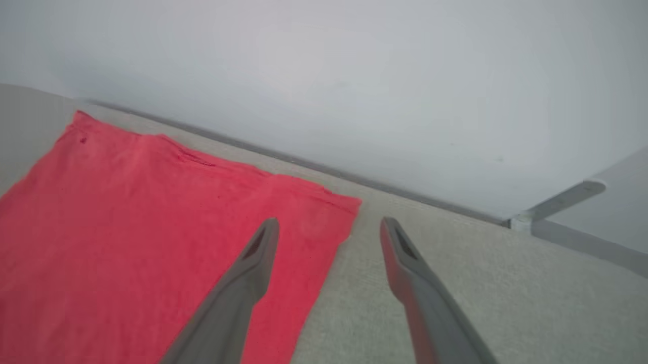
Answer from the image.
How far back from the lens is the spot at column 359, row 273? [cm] Approx. 23.6 cm
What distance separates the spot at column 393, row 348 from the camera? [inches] Approx. 8.2 in
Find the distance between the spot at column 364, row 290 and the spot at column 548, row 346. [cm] Approx. 17.7 cm
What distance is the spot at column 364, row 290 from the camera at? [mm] Approx. 229 mm
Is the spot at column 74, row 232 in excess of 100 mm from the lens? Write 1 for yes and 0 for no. 1
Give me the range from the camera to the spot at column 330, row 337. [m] Approx. 0.211 m
